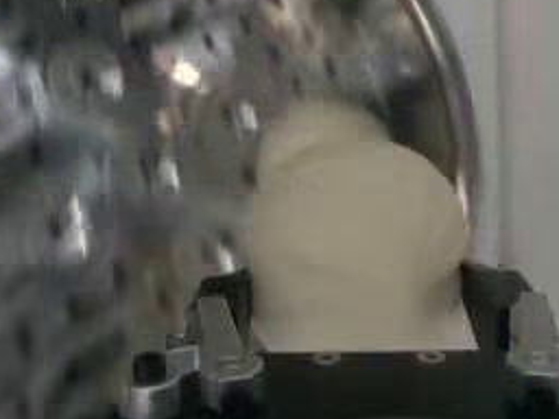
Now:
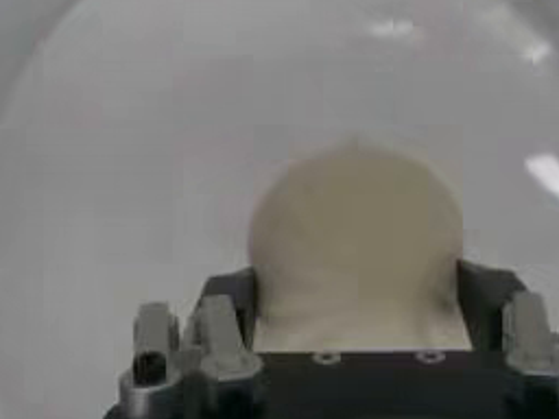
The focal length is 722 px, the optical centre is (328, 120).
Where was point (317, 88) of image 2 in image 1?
out of view
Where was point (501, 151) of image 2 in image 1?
out of view
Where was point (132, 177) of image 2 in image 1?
out of view
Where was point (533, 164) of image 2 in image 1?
out of view
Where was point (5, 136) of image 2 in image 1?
out of view
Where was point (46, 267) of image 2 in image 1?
out of view
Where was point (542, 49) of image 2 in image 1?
out of view
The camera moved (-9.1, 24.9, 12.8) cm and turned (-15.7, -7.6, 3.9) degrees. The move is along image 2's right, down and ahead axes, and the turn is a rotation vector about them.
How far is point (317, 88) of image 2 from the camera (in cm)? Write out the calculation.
In image 1: out of view, so can't triangulate
Estimated depth ≈ 35.8 cm
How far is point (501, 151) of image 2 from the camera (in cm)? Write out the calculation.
In image 1: out of view, so can't triangulate
Estimated depth ≈ 37.8 cm
